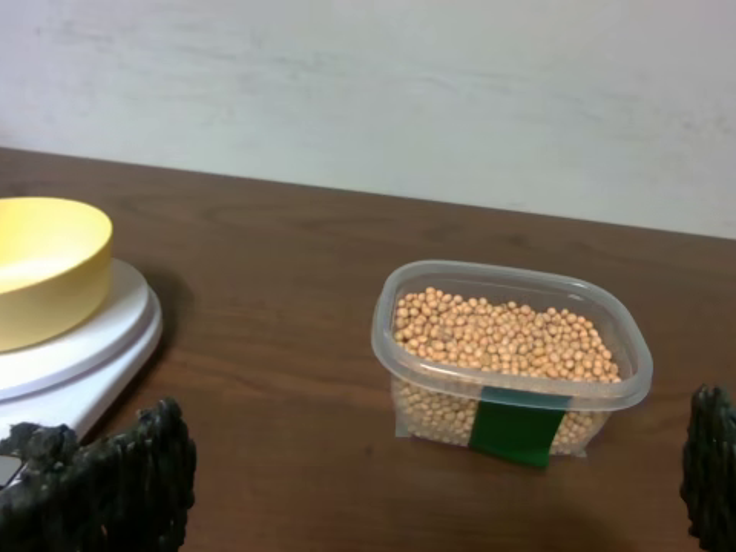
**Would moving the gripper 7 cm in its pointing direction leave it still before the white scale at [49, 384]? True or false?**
true

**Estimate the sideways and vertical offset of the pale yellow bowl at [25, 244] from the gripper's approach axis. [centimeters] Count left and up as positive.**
(26.6, -4.6)

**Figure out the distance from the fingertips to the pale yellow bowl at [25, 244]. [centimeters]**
35.3

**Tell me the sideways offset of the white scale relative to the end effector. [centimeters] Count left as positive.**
20.6

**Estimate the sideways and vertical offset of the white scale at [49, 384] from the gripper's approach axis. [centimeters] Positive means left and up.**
(20.6, -9.5)

